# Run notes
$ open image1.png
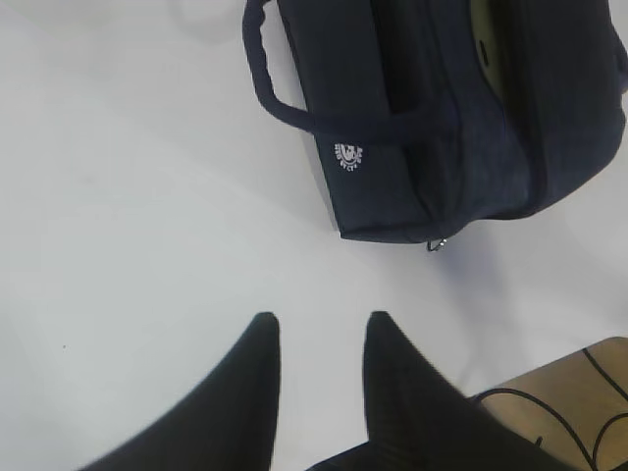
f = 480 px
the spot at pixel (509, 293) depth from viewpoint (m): 0.427
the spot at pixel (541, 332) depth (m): 0.432
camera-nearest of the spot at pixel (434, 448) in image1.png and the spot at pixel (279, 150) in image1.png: spot at pixel (434, 448) in image1.png
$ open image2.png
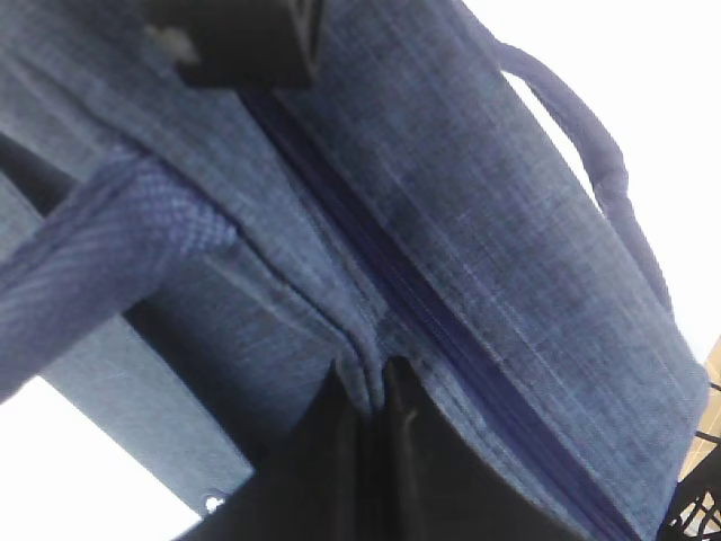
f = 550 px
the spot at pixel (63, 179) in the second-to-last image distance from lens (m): 0.354
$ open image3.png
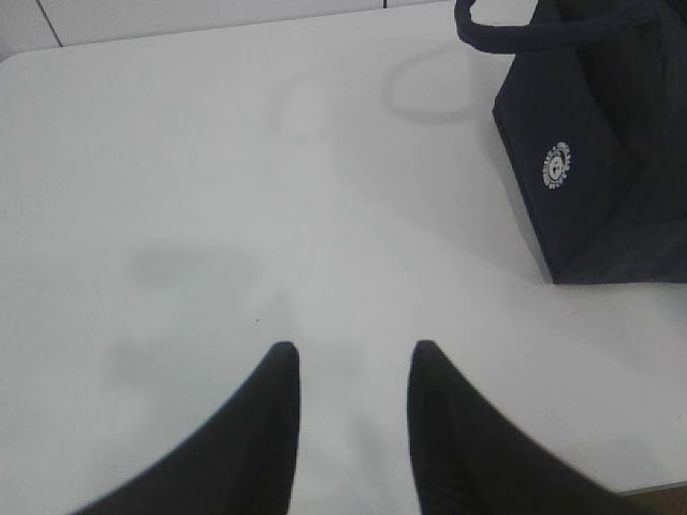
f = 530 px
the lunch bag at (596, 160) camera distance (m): 0.277
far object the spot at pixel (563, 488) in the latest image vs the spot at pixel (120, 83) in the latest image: spot at pixel (120, 83) in the latest image
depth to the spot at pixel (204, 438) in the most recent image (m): 0.079
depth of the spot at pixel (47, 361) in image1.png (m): 0.349
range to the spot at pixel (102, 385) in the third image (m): 0.314
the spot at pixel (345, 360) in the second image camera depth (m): 0.099
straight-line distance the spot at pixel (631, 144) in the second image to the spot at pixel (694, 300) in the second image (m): 0.121
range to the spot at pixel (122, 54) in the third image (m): 0.508
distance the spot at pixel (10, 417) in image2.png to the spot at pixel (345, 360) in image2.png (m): 0.202
